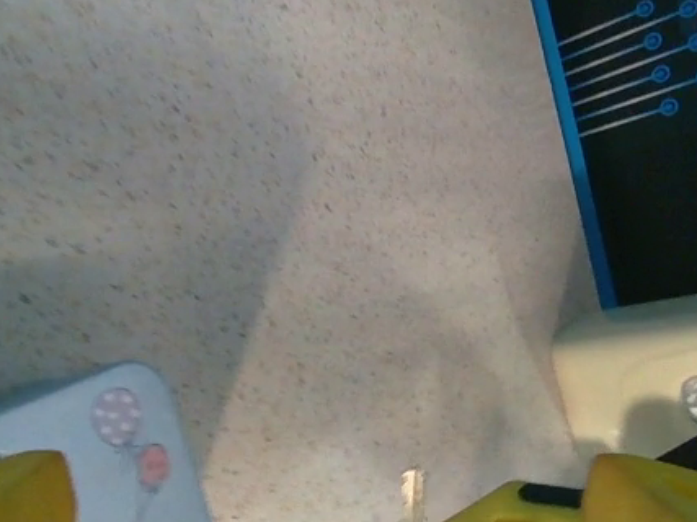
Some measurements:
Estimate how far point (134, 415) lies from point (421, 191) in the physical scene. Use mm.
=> 315 millimeters.
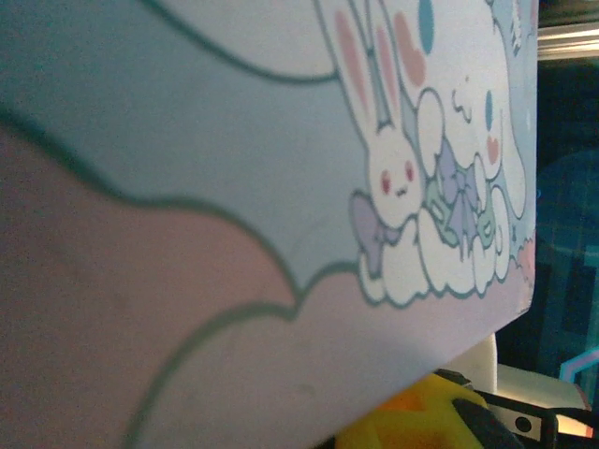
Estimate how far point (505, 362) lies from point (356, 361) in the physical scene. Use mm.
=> 668 millimeters.
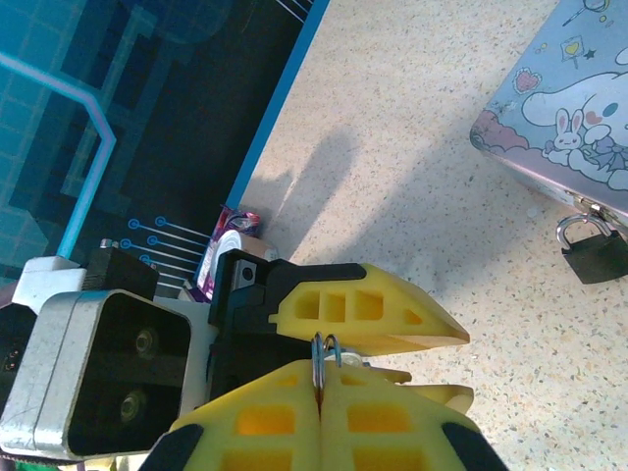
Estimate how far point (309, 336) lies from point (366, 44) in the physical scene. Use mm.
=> 487 millimeters.
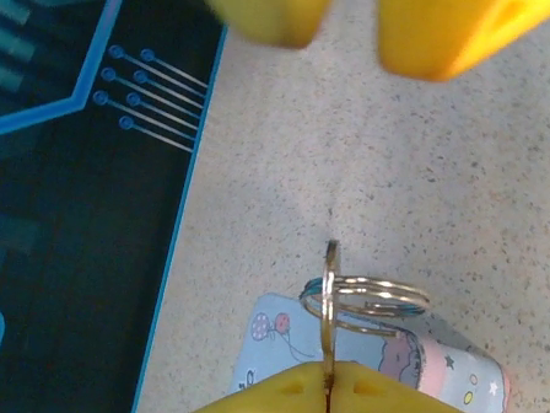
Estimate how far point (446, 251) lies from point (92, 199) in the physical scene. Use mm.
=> 464 millimeters.
